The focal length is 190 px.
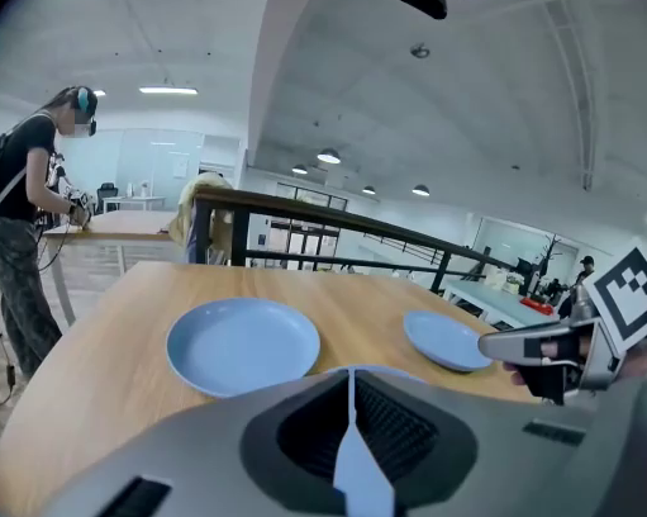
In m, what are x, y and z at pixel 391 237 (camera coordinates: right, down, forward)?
(0.372, -0.119, 1.001)

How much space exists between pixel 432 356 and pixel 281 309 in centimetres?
33.2

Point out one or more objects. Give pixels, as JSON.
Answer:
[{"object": "person", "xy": [19, 218]}]

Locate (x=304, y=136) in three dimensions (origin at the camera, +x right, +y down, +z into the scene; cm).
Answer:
(-60.7, -351.3, 508.6)

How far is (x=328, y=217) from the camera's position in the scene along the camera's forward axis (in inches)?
32.54

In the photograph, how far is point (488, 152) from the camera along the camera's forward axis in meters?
3.18

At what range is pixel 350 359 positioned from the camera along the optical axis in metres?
0.32

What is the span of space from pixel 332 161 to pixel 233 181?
2464 mm

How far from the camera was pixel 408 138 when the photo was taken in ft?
13.28

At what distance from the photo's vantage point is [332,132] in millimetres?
4654

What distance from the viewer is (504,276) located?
1.22 m

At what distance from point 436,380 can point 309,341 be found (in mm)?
254

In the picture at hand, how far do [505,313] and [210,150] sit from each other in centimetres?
583.0

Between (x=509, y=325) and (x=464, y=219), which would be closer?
(x=509, y=325)

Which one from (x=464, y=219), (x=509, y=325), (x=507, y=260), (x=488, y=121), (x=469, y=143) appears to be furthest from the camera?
(x=464, y=219)

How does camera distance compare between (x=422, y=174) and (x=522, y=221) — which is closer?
(x=522, y=221)

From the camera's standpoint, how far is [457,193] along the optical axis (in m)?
4.72

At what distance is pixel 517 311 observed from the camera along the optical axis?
2.746 ft
